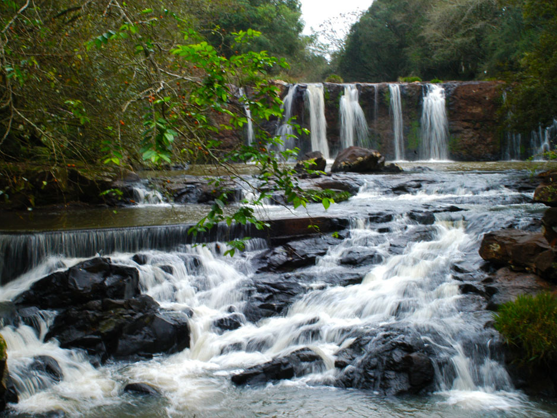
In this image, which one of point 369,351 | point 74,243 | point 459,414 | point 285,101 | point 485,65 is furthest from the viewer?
point 485,65

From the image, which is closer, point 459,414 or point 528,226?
point 459,414

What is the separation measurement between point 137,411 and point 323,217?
19.9 feet

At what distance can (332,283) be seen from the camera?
8288 mm

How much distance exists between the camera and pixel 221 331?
718 centimetres

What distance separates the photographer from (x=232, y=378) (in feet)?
19.2

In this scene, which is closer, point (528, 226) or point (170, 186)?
point (528, 226)

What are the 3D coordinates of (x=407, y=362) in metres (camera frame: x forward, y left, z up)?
(5.70, -1.48, -1.76)

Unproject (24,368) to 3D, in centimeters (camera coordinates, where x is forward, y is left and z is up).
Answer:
(581, 296, -186)

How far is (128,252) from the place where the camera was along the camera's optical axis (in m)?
8.96

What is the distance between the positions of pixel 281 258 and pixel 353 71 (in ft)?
118

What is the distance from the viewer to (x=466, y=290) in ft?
24.7

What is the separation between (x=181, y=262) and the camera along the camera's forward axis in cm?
874

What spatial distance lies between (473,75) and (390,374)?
3163cm

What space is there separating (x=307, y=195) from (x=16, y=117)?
437 centimetres

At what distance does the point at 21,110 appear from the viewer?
5.15 meters

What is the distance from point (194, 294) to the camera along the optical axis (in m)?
8.12

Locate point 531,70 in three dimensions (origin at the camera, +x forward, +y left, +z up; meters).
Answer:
(15.02, -7.63, 4.18)

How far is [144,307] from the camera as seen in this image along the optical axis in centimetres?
717

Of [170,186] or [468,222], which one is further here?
[170,186]

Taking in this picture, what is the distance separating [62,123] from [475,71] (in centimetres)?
3197

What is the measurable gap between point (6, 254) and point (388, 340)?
627cm

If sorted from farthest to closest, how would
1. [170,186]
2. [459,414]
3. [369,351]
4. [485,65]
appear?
[485,65]
[170,186]
[369,351]
[459,414]
